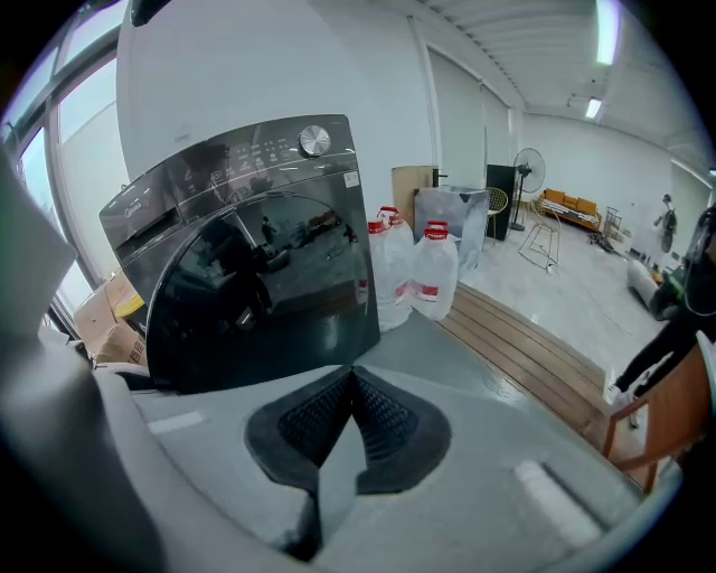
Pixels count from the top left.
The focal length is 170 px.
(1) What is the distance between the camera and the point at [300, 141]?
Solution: 25.7 centimeters.
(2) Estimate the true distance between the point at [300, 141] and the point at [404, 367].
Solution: 79.5 centimeters.
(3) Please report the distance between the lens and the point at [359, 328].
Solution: 61.9 centimeters.
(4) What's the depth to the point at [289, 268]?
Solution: 37.2 centimeters.
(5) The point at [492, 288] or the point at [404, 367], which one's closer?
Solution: The point at [404, 367].
